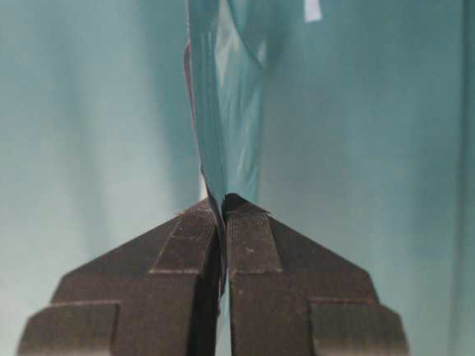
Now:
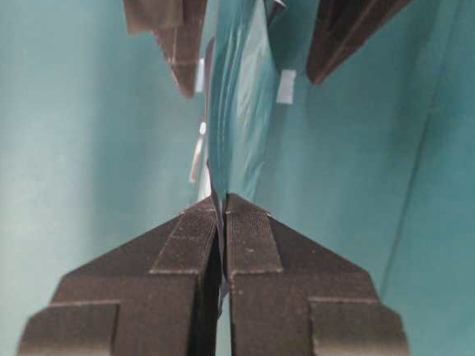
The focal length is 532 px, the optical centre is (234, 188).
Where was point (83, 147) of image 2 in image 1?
[150, 102]
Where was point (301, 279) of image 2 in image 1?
on the gripper
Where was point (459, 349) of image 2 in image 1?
out of view
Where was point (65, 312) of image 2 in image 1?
on the gripper
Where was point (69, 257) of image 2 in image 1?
[161, 204]
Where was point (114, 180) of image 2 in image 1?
[182, 127]
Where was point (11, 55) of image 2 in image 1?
[76, 35]
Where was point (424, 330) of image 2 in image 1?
out of view
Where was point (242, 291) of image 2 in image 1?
on the gripper
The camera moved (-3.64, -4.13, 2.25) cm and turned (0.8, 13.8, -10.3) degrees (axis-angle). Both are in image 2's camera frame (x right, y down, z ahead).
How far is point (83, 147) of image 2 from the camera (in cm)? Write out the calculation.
In image 1: (150, 102)
Lens distortion: small
Without the rotation = (150, 102) rotated by (-0.8, -13.8, 10.3) degrees = (30, 78)
Disparity in y = 78 − 147 = -69 px
Pixels from centre = 78 − 188 = -110 px
Depth = (focal length × move down − pixels from centre × move ahead) / disparity = (532 × (-4.13) − (-110) × 2.25) / (-69) = (-2197.16 − (-247.5)) / (-69) = -1949.66 / (-69) = 28.3 cm
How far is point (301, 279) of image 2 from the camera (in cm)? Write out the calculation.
In image 1: it moves with the camera, so can't triangulate
Depth by eye ≈ 8.7 cm
